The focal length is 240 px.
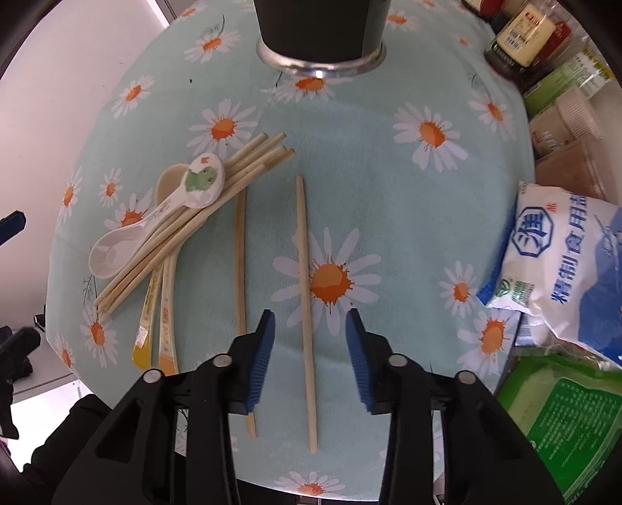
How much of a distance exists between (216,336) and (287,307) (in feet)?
0.171

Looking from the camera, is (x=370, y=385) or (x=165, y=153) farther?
(x=165, y=153)

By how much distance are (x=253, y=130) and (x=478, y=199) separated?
0.171 m

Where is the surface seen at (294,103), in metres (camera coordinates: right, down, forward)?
(-0.010, -0.113, 0.149)

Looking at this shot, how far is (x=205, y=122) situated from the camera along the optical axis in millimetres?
151

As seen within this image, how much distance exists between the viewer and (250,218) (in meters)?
0.145

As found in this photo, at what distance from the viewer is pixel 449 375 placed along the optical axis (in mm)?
134

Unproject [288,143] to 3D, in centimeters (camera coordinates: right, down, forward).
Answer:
(-1.3, -7.7, 14.7)

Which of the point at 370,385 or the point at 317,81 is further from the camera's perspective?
the point at 317,81

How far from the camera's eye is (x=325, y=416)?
136 millimetres

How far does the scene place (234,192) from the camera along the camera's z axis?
11.7 cm

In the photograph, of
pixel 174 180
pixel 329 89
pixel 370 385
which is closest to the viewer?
pixel 370 385

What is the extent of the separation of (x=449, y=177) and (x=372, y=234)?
0.247 feet

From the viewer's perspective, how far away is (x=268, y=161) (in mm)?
116

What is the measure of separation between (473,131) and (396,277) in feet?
0.474

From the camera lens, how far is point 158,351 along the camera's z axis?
0.141 meters

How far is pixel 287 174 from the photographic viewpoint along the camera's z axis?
0.146m

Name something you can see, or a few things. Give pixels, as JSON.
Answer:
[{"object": "green bag", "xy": [560, 419]}, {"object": "blue-white salt bag", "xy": [563, 264]}]
